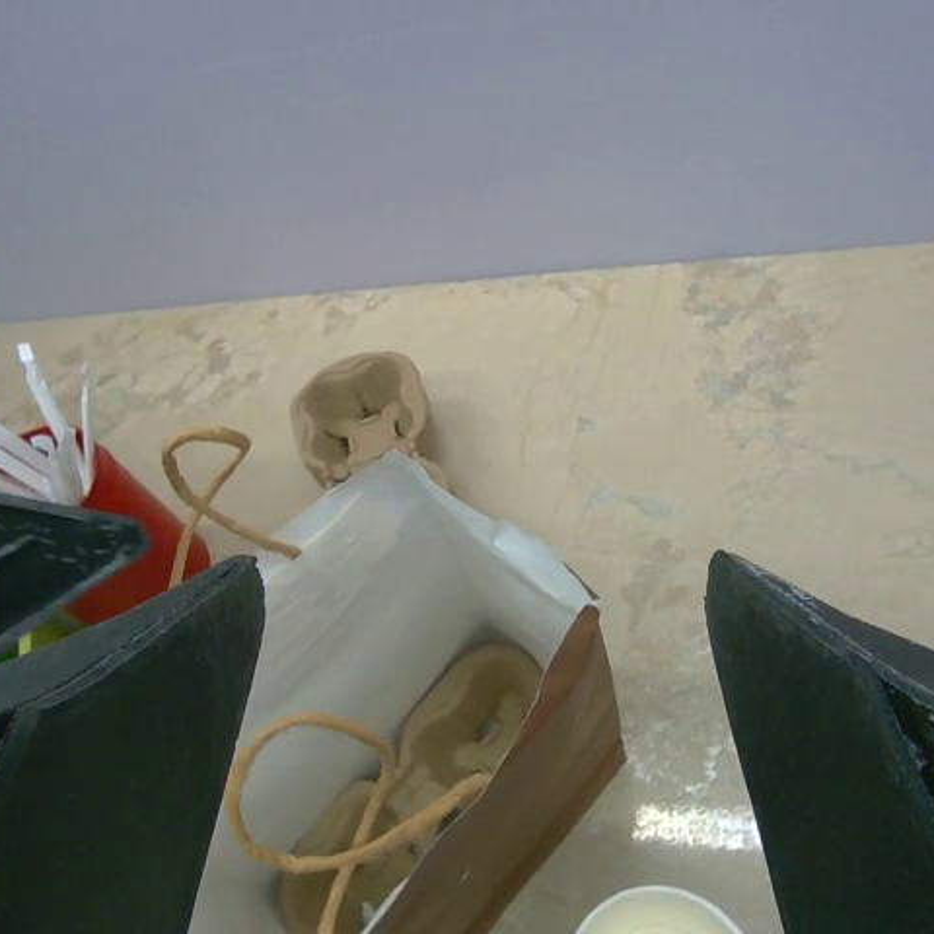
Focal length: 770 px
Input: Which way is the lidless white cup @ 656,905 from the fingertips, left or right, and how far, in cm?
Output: right 7.7 cm
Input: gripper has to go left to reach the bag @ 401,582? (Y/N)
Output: Y
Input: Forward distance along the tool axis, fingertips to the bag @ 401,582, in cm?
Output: around 12.3 cm
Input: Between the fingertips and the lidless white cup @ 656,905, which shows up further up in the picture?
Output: the fingertips
